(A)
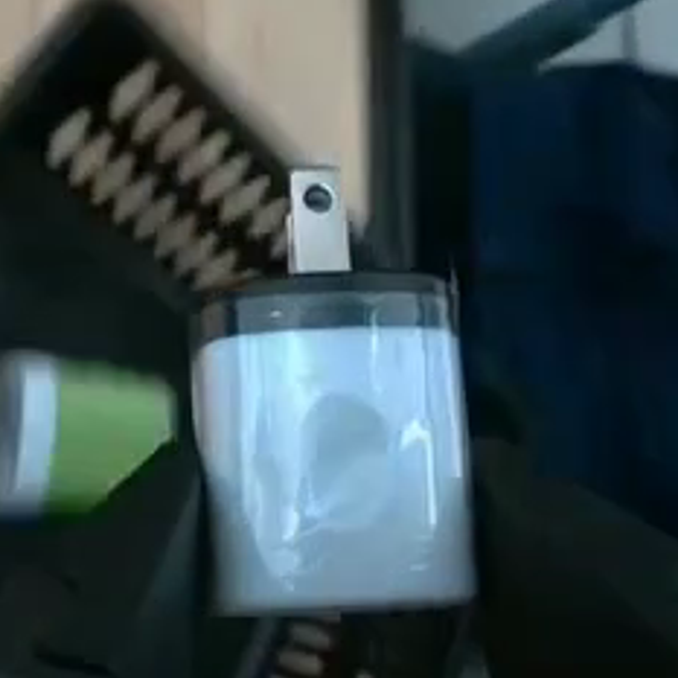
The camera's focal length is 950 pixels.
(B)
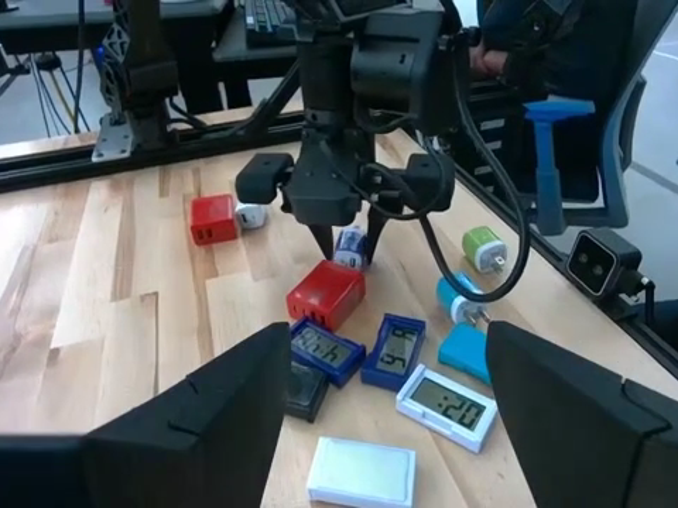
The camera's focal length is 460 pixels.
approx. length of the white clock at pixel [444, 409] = 0.063 m
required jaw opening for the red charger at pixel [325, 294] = 0.059 m
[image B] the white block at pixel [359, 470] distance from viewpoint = 0.272 m
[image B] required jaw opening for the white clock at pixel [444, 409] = 0.037 m
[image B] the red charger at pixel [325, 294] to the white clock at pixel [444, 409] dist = 0.132 m
